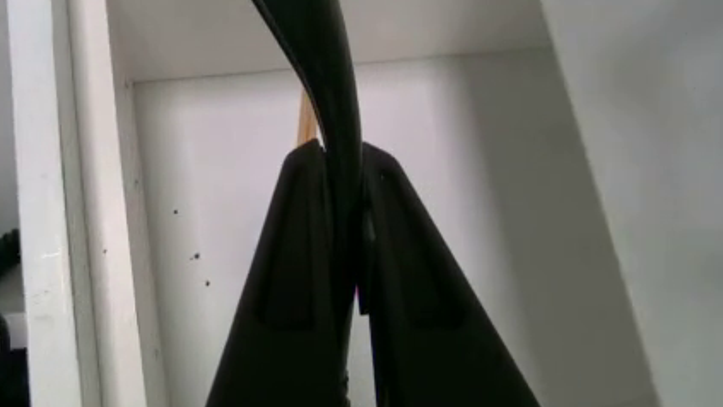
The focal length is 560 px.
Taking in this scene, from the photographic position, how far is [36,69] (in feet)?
0.69

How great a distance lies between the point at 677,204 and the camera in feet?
0.73

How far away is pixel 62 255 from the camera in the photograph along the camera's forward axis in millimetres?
200

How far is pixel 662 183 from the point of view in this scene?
0.23 metres

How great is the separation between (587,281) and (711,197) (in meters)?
0.23

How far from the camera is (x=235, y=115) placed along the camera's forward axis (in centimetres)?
39.7

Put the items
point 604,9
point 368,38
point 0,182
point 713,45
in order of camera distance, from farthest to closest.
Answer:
point 0,182, point 368,38, point 604,9, point 713,45

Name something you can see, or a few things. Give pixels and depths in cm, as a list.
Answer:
- open white drawer (40, 123): 20.7 cm

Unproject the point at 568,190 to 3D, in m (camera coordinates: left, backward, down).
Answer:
(-0.154, -0.442, -0.010)

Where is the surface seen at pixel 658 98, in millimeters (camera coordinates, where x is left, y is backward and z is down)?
(-112, -223, -40)

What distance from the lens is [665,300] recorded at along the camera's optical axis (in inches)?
9.24

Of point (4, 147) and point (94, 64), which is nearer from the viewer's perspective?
point (94, 64)

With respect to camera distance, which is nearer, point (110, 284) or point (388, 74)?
point (110, 284)

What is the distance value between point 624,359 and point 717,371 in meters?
0.22

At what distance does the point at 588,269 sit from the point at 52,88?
1.244 feet

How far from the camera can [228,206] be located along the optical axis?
385 millimetres

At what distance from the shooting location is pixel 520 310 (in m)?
0.42

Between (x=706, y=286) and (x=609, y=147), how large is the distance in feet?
0.21
